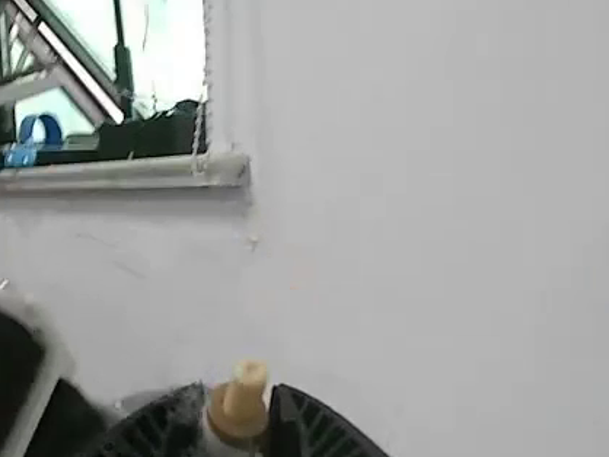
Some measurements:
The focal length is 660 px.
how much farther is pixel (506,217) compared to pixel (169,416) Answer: 35.7 centimetres
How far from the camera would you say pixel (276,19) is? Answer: 60.5 centimetres
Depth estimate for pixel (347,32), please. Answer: 55.1 centimetres
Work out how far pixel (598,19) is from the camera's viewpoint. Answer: 42.2 centimetres
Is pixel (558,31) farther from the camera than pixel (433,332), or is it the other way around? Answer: pixel (433,332)
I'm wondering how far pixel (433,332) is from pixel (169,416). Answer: 42.5 centimetres
